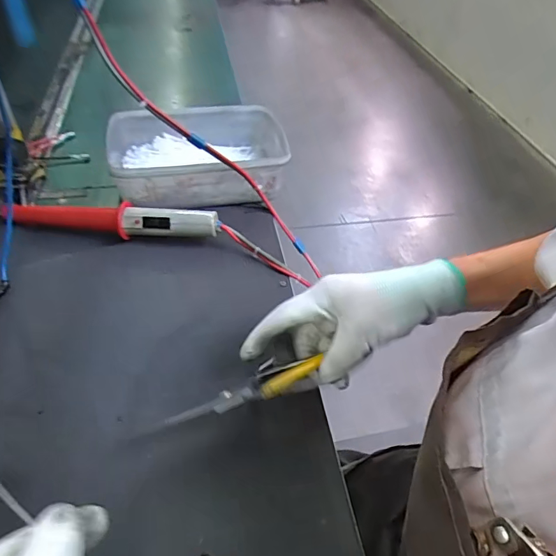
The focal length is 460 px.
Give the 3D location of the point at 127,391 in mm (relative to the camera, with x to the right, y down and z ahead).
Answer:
(-134, 100, 404)

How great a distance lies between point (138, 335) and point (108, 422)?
9.0cm

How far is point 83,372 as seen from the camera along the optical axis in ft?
1.356

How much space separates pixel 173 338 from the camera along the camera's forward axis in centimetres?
44.4

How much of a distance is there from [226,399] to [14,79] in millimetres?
681

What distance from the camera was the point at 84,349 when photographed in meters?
0.429

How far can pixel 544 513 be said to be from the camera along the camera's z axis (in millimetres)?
179

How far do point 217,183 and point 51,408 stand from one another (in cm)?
30.9

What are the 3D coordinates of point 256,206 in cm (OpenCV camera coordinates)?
(-2.9, -9.5, 60.8)

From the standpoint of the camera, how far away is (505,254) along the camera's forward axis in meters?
0.371

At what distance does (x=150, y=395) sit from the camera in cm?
40.1

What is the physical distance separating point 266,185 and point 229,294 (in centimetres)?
17.6

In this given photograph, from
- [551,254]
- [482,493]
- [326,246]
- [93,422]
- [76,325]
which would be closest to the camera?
[482,493]

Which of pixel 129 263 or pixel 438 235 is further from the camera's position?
pixel 438 235

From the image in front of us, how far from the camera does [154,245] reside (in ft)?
1.750

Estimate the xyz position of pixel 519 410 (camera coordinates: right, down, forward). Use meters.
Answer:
(0.109, 0.060, 0.206)

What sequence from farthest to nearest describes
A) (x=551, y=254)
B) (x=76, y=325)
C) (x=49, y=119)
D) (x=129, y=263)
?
1. (x=49, y=119)
2. (x=129, y=263)
3. (x=76, y=325)
4. (x=551, y=254)

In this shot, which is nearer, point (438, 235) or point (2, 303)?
point (2, 303)

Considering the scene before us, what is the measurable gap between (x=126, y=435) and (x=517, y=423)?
289mm

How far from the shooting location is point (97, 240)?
54.2cm

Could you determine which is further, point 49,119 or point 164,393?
point 49,119

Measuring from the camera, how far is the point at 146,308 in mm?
462

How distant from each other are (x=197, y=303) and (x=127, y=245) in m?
0.132
